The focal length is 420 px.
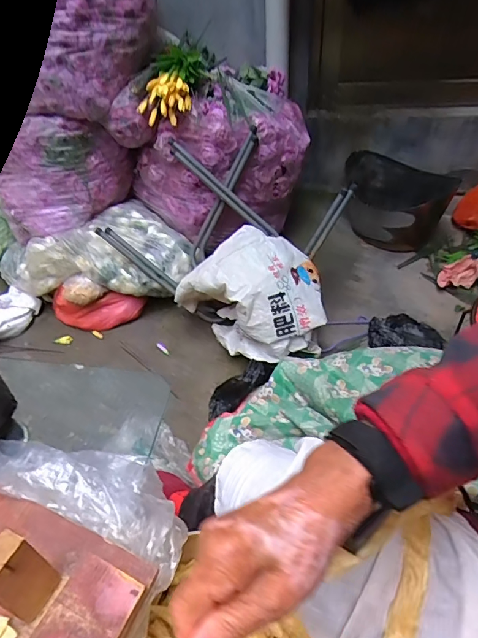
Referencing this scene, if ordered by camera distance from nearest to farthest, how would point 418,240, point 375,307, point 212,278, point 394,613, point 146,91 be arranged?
point 394,613 < point 212,278 < point 146,91 < point 375,307 < point 418,240

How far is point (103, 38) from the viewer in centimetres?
102.0

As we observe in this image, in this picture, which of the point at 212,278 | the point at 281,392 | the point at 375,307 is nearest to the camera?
the point at 281,392

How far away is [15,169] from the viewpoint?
1.183 m

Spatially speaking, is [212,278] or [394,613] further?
[212,278]

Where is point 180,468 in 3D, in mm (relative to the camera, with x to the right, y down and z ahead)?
(-125, 318, 898)

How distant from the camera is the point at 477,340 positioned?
301mm

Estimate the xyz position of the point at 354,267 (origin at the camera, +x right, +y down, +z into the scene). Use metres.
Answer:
(0.383, -0.170, 1.396)

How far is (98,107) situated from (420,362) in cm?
98.8

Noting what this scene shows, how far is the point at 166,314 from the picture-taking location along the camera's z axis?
1240 mm

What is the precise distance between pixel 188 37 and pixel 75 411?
4.044 feet

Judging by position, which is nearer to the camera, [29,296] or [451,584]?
[451,584]

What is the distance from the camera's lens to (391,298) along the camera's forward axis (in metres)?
1.265

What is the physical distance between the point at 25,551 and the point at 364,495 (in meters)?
0.258

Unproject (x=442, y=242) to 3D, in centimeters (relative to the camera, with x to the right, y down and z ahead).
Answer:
(68.6, -26.0, 142.1)

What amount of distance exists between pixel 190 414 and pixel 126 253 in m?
0.484

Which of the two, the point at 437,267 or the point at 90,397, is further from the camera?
the point at 437,267

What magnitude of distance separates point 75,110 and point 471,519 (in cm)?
117.7

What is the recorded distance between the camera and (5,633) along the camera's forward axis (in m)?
0.342

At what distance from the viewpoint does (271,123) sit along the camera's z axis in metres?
1.165

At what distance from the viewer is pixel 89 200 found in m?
1.247

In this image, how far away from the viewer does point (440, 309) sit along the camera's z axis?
1.226 metres

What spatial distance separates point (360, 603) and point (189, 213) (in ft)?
3.596
